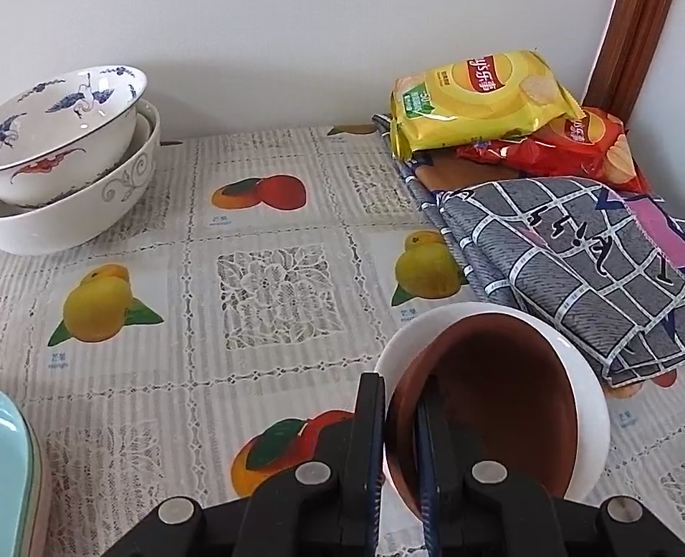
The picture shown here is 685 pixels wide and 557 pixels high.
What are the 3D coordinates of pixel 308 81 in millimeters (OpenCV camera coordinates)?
(-42, -216, 453)

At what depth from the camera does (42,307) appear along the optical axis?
27.2cm

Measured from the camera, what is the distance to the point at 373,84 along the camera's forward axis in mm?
475

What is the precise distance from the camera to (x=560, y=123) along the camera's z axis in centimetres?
40.8

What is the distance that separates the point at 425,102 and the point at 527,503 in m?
0.39

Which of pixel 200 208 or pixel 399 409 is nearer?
pixel 399 409

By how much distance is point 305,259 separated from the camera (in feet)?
1.07

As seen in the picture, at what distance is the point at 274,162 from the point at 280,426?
267 millimetres

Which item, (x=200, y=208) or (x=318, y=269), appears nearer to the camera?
(x=318, y=269)

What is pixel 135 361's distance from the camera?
25.9cm

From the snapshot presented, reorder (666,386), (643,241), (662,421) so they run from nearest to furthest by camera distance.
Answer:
(662,421) < (666,386) < (643,241)

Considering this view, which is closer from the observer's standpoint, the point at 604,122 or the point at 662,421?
the point at 662,421

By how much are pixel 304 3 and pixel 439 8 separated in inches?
6.12

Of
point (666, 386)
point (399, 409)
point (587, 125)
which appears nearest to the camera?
point (399, 409)

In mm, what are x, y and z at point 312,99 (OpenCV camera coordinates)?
(-38, -200, 468)

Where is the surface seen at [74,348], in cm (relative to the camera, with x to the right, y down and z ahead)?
(-18.5, 4.7, 25.9)

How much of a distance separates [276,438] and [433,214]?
0.737 ft

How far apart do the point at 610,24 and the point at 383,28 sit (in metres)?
0.35

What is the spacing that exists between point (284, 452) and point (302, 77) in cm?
38.4

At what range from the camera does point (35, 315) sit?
0.877ft

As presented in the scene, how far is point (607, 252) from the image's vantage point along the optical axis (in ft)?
1.04

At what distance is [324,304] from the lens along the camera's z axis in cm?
30.3

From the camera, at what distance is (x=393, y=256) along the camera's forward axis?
332 millimetres
